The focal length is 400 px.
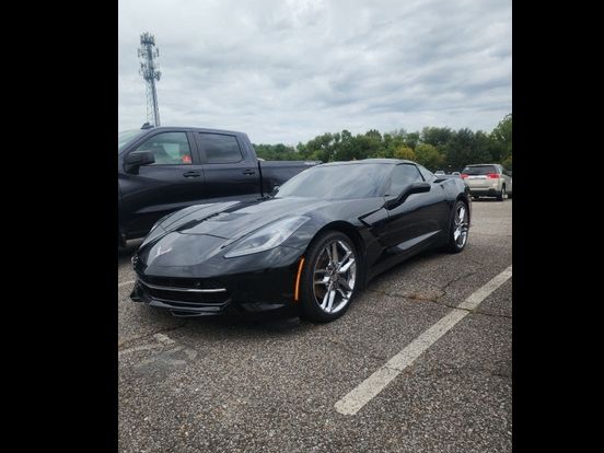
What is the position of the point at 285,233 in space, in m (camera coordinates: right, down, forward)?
(-0.11, 0.05, 2.69)

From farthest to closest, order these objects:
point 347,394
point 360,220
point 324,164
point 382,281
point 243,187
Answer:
point 243,187 > point 324,164 > point 382,281 > point 360,220 > point 347,394

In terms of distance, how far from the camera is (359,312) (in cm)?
296

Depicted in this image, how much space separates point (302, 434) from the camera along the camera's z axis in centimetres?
166

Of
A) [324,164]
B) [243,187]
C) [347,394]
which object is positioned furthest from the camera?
[243,187]

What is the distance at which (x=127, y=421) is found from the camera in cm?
184

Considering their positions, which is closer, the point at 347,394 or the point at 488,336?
the point at 347,394

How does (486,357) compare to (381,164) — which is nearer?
(486,357)

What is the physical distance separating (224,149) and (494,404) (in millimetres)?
4845

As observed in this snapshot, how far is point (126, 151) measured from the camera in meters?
4.78

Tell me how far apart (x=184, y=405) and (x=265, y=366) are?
479 mm

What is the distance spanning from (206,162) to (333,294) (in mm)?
3315

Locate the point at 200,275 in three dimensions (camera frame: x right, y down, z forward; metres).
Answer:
(-0.64, 0.31, 2.52)

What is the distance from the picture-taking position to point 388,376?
6.75 feet

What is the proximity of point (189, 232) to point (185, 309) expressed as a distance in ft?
2.21

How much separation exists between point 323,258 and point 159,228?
1548mm

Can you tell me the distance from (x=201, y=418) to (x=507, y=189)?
1615cm

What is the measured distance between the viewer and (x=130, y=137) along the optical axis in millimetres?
5069

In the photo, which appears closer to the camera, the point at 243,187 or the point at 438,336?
the point at 438,336

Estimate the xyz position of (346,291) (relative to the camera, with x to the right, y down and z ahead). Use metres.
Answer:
(0.33, 0.49, 2.96)

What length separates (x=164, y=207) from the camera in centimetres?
496

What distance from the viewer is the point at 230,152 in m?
5.82

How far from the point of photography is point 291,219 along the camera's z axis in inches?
112
